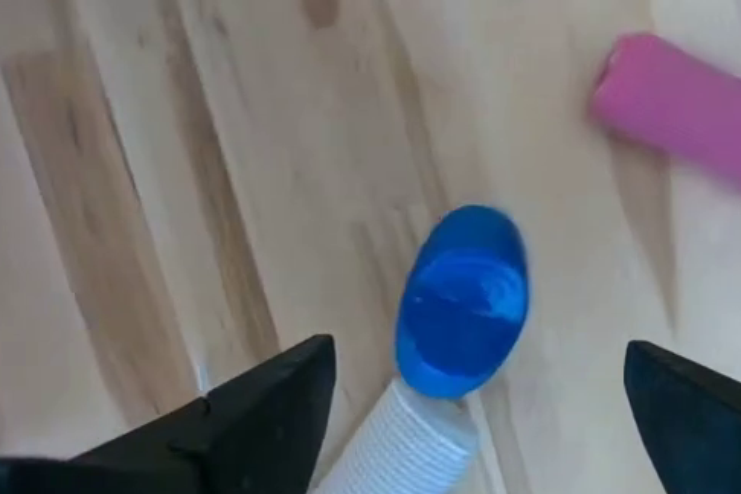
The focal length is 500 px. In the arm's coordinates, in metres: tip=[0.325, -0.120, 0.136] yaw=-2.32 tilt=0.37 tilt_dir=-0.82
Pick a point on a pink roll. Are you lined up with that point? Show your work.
Pink roll: pixel (709, 116)
Spot straight below the gripper: (472, 342)
Offset right in the image ≈ 0.110 m
Offset up in the image ≈ 0.094 m
Image right, in the arm's axes = (cos(yaw), sin(yaw)) = (cos(-2.32), sin(-2.32)) = (-0.681, -0.732)
Image up, in the arm's axes = (-sin(yaw), cos(yaw)) = (0.732, -0.681)
Move = offset right · image right + offset up · image up = 0.110 · (-0.681, -0.732) + 0.094 · (0.732, -0.681) = (-0.006, -0.145) m
New position = tip + move = (0.325, -0.120) + (-0.006, -0.145) = (0.319, -0.265) m
Length of the move = √((-0.006)² + (-0.145)²) = 0.145 m
Lined up (within 0.02 m)? 0.145 ≥ 0.02, so no
